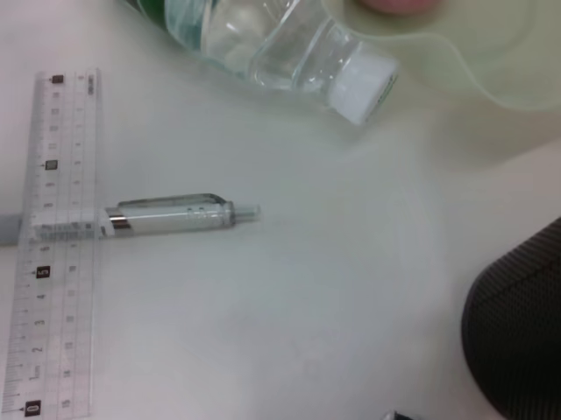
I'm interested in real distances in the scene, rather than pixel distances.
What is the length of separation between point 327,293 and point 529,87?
0.153m

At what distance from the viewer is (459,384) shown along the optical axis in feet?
0.701

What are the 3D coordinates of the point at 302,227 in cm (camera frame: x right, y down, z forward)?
(0.7, 0.7, 23.5)

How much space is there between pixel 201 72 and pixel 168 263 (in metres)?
0.099

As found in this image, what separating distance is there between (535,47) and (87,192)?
0.237 meters

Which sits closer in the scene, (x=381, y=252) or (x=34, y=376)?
(x=34, y=376)

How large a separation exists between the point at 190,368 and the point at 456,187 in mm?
143

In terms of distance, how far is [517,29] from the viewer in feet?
0.945

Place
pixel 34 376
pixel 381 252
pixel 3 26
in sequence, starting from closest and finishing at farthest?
pixel 34 376
pixel 381 252
pixel 3 26

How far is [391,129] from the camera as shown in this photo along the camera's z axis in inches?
10.18

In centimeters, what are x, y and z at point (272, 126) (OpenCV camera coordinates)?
(-0.7, -4.1, 25.4)

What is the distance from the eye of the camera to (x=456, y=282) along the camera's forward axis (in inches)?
9.08

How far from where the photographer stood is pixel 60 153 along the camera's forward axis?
236 millimetres

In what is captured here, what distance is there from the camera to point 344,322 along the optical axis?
220mm

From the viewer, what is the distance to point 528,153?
0.260 m

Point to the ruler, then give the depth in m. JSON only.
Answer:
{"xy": [53, 244], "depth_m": 0.220}

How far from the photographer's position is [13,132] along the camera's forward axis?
241 millimetres

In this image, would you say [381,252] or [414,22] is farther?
[414,22]
